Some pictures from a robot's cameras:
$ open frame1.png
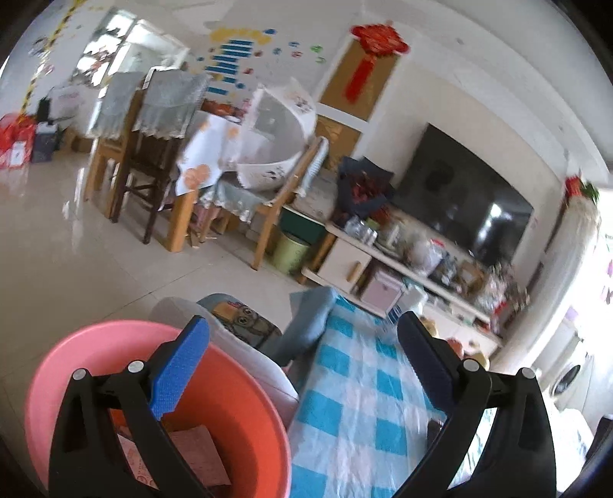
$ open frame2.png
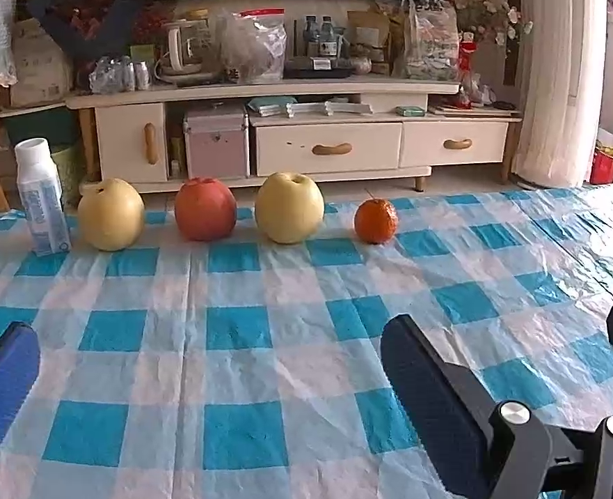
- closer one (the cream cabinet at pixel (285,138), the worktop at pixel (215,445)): the worktop
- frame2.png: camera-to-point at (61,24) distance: 111.1 cm
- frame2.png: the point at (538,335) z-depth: 36.9 cm
